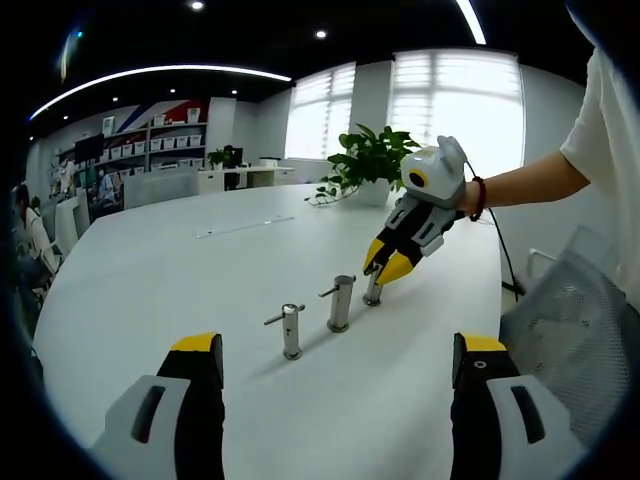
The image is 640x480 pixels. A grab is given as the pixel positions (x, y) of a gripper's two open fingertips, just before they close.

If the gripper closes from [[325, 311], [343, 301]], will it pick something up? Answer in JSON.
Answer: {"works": false, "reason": "too_narrow"}

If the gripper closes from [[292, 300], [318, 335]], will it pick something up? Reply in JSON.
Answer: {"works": false, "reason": "slips"}

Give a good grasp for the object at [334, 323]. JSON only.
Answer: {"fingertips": [[324, 290], [354, 320]]}

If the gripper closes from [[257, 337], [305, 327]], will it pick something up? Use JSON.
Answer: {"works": true}

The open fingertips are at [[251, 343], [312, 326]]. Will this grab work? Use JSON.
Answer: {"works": true}

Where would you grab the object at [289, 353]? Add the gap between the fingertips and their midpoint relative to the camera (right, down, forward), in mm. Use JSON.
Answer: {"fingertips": [[262, 355], [306, 321]], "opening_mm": 57, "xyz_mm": [-42, 82, 169]}

